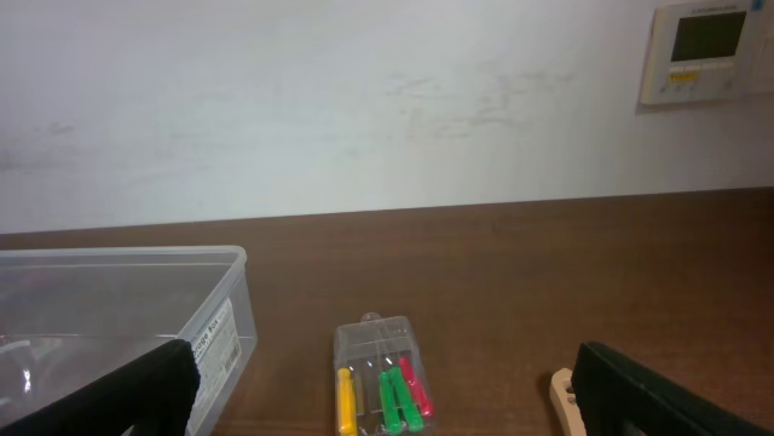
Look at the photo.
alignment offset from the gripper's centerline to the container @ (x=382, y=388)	left: 0.2 cm; down: 18.1 cm
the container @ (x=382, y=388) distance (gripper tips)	23.7 cm
